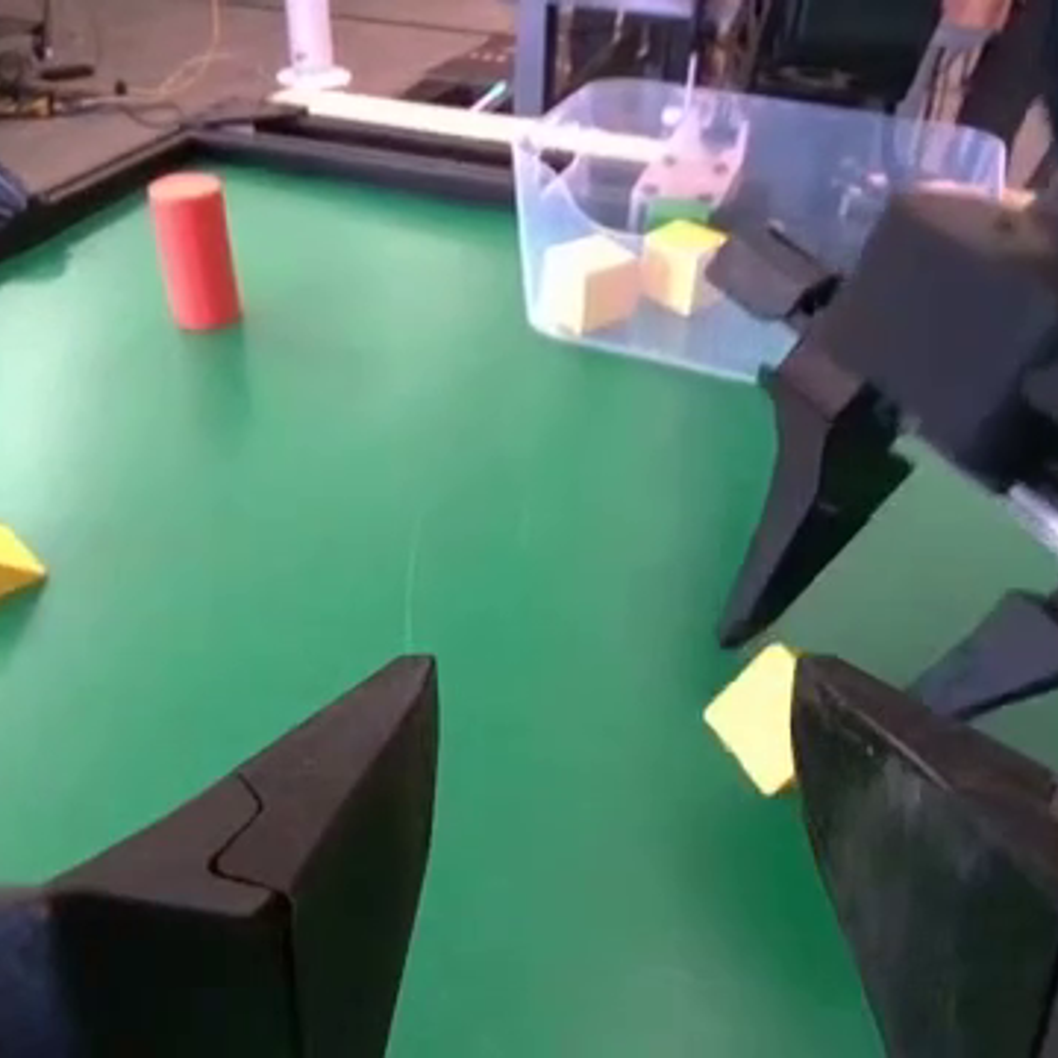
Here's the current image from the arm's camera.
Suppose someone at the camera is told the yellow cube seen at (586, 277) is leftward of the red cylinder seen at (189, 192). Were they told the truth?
No

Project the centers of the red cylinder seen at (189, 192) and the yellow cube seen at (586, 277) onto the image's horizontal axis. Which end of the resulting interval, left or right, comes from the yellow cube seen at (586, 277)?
Right

